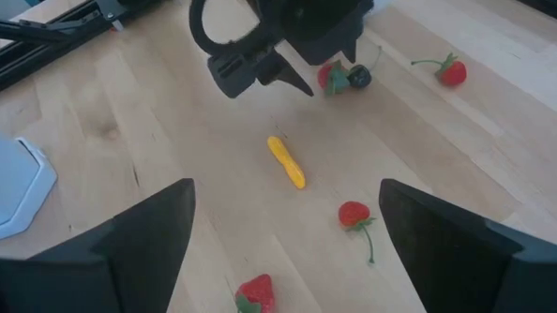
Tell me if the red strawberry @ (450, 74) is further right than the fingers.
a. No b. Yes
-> b
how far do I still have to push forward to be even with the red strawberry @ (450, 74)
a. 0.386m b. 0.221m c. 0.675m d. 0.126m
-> b
